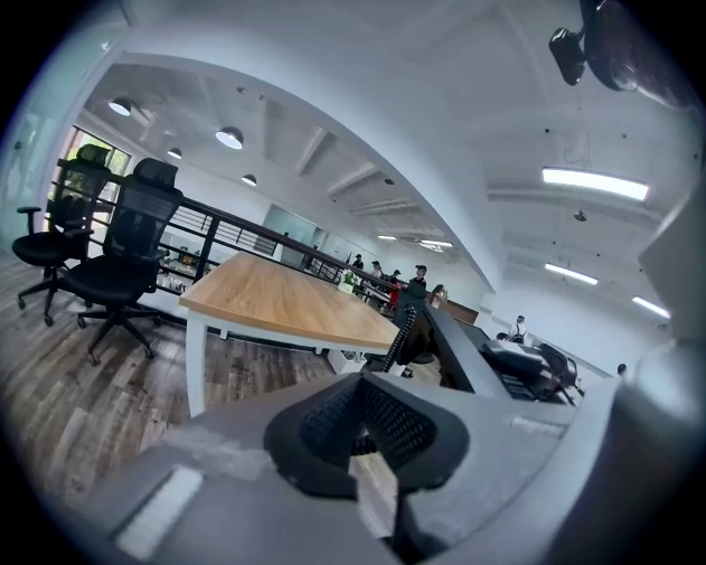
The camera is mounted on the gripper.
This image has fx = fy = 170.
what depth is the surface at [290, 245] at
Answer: 57.4 inches
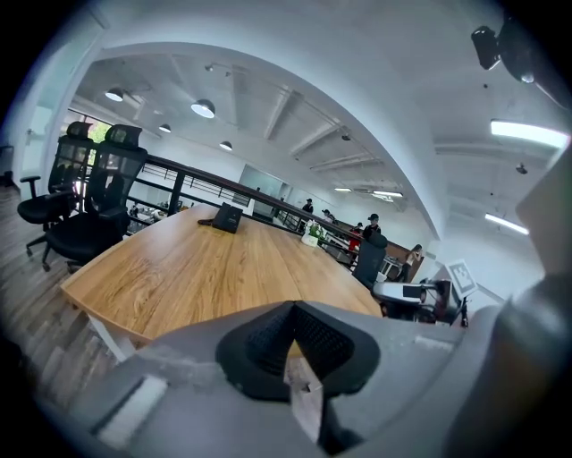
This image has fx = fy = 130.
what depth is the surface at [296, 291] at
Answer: 16.7 inches
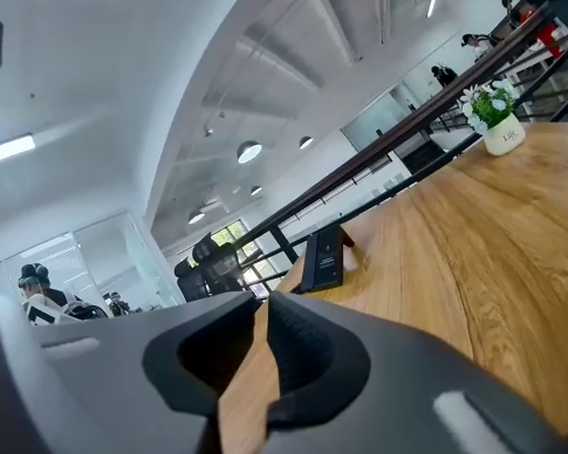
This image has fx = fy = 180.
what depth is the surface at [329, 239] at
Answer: 21.4 inches
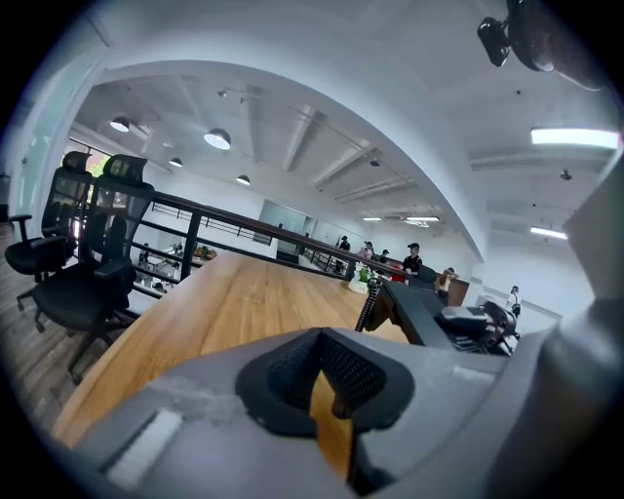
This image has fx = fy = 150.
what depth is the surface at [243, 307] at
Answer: 15.3 inches
